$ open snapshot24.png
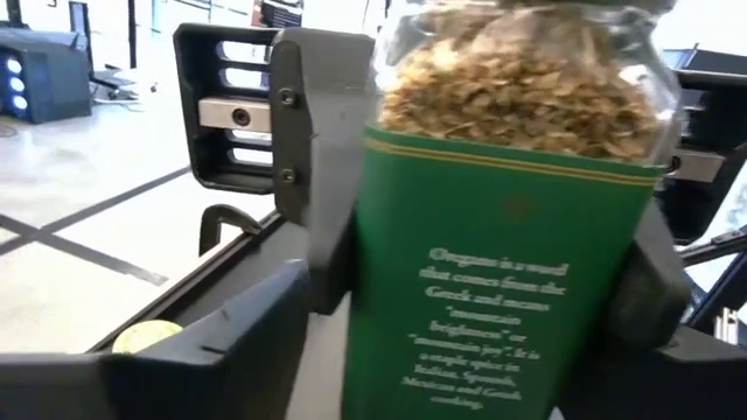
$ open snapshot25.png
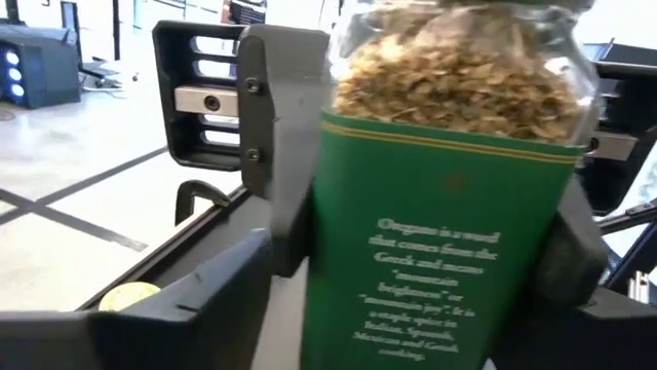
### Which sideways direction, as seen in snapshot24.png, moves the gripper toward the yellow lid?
Left

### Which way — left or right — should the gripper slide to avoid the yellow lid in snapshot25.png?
Right

